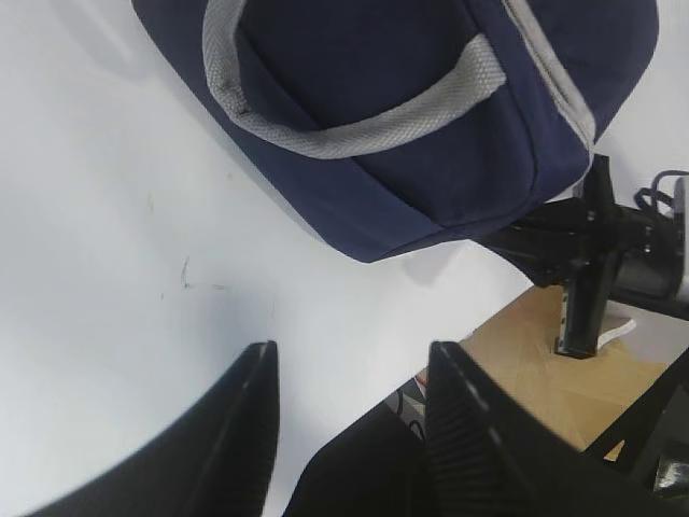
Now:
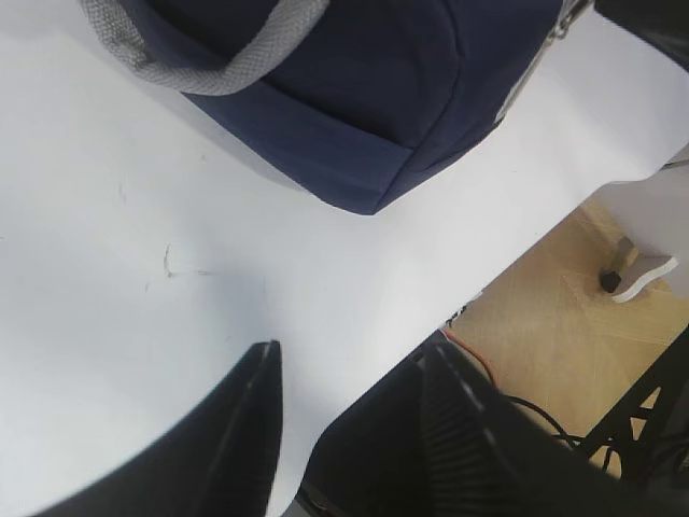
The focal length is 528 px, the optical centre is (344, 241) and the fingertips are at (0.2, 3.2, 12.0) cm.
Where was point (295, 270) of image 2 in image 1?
[300, 295]
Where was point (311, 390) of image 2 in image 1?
[306, 408]
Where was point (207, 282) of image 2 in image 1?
[220, 297]
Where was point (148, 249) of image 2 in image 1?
[167, 260]
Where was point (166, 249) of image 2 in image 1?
[185, 261]
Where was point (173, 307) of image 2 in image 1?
[186, 317]
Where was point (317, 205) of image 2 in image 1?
[322, 246]
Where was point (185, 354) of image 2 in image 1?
[191, 364]
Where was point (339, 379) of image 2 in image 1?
[331, 402]
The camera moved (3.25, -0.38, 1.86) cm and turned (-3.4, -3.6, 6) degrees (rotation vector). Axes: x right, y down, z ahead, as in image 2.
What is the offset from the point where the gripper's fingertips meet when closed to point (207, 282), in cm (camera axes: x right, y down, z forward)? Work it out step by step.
In image 1: (220, 297)
Lens distortion: small
Corrected for the turn = (220, 297) rotated by (3.4, 3.6, -6) degrees = (260, 276)
Disparity in x = 260 - 207 = 53 px
Pixels from centre = 260 - 344 = -84 px
Depth = (focal length · move right - pixels from centre · move ahead) / disparity = (528 · 3.25 - (-84) · 1.86) / 53 = (1716 - (-156.24)) / 53 = 1872.24 / 53 = 35.3 cm
Right of the camera = (x - centre x) · depth / focal length = (207 - 344) · 35.3 / 528 = -9.2 cm
Down from the camera = (y - centre y) · depth / focal length = (282 - 241) · 35.3 / 528 = 2.7 cm
From the fingertips = (right, down, depth) - fingertips = (-9.2, 2.7, 35.3) - (0.2, 3.2, 12.0) = (-9.4, -0.5, 23.3) cm
Would closing now pinch that exact spot? no
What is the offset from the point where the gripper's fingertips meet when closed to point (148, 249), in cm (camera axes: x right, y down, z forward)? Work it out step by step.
In image 1: (167, 260)
Lens distortion: small
Corrected for the turn = (167, 260) rotated by (3.4, 3.6, -6) degrees = (205, 245)
Disparity in x = 205 - 148 = 57 px
Pixels from centre = 205 - 344 = -139 px
Depth = (focal length · move right - pixels from centre · move ahead) / disparity = (528 · 3.25 - (-139) · 1.86) / 57 = (1716 - (-258.54)) / 57 = 1974.54 / 57 = 34.6 cm
Right of the camera = (x - centre x) · depth / focal length = (148 - 344) · 34.6 / 528 = -12.8 cm
Down from the camera = (y - centre y) · depth / focal length = (249 - 241) · 34.6 / 528 = 0.5 cm
From the fingertips = (right, down, depth) - fingertips = (-12.8, 0.5, 34.6) - (0.2, 3.2, 12.0) = (-13.0, -2.7, 22.6) cm
Would closing now pinch that exact spot? no
